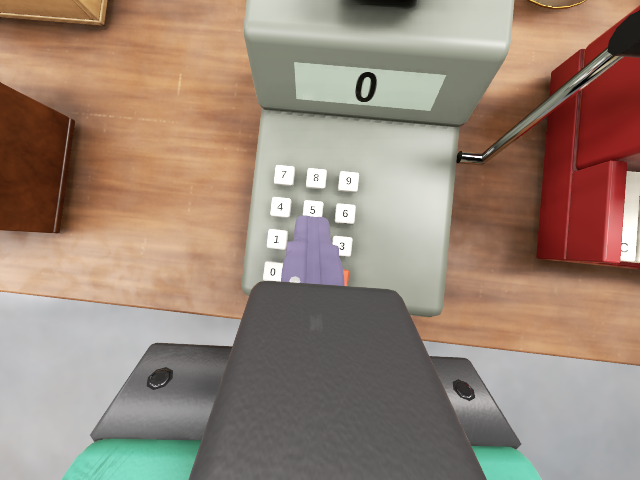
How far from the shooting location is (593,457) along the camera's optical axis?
1092mm

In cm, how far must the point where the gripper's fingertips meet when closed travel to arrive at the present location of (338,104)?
12.9

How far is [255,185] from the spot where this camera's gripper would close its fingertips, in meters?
0.102

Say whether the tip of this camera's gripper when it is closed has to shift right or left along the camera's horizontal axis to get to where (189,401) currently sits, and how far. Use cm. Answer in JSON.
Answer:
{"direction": "left", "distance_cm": 2.0}

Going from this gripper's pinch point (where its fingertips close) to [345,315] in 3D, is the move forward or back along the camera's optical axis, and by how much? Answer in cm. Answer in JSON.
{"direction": "back", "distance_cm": 12.5}

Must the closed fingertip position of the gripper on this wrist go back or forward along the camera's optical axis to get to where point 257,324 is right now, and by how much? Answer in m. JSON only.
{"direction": "back", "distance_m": 0.129}

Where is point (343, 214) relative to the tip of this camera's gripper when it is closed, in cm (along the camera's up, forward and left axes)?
(1.5, 5.6, -2.7)

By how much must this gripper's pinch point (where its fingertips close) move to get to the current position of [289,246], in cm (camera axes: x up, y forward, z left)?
(-1.2, -4.3, 1.0)

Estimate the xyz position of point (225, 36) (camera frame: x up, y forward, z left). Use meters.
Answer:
(0.252, 0.306, 0.117)

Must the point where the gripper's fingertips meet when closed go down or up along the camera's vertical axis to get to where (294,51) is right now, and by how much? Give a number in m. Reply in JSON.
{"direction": "up", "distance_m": 0.137}

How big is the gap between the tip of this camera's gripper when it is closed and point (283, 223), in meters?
0.074

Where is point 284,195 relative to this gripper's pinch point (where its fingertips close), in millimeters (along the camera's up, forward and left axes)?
(34, 68, 28)

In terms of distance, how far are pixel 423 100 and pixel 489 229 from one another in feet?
0.566

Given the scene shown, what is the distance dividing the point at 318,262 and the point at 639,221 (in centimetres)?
31.8

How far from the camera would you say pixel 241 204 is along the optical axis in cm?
29.8

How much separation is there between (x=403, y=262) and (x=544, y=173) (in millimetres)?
209

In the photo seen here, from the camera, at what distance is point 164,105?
1.001 ft

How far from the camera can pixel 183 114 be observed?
11.97 inches

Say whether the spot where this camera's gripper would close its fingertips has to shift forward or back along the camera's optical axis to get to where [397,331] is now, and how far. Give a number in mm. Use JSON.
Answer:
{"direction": "back", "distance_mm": 127}

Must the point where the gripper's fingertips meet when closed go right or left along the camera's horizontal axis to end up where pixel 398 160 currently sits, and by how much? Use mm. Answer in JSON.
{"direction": "right", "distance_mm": 80}
